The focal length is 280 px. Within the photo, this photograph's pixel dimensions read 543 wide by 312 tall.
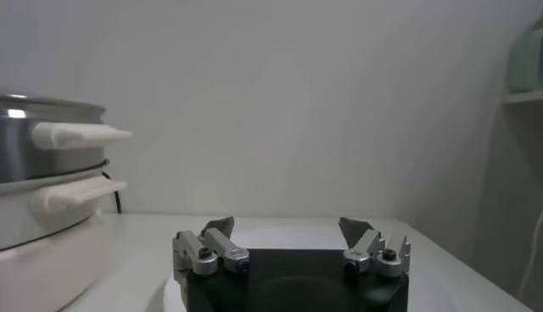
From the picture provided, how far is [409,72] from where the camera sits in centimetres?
59.5

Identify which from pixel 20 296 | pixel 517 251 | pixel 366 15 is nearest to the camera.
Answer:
pixel 20 296

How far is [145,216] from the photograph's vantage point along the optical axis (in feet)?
1.990

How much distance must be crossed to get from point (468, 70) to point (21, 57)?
3.135 feet

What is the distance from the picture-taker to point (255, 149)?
0.608 m

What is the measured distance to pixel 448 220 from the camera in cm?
65.1

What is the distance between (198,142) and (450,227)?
0.619 metres

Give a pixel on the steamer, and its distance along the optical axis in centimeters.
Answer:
(42,162), 26.2 centimeters

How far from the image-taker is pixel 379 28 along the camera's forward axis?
576 millimetres

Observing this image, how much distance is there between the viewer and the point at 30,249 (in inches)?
10.21

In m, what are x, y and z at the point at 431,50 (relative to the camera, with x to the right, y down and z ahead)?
(0.335, -0.228, 0.588)

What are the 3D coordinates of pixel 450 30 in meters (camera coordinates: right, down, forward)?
(0.373, -0.269, 0.582)

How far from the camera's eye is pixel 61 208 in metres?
0.261

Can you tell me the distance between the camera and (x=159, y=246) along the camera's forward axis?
464 mm

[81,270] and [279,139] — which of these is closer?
[81,270]

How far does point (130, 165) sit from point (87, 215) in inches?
11.75

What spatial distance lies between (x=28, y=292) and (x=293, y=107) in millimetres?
492

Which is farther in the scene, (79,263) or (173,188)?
(173,188)
